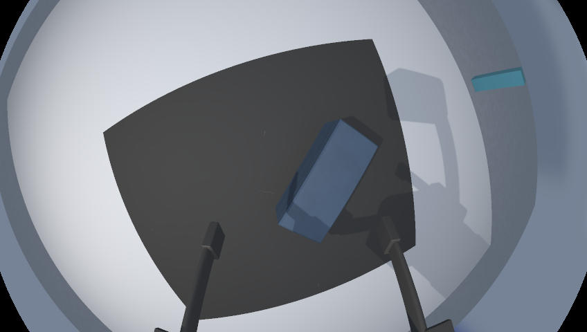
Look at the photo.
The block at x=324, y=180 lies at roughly 18.4 cm from the camera.
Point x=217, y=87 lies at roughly 20.8 cm from the camera.
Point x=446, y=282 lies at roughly 33.5 cm from the camera.
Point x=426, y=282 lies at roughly 31.3 cm from the camera.
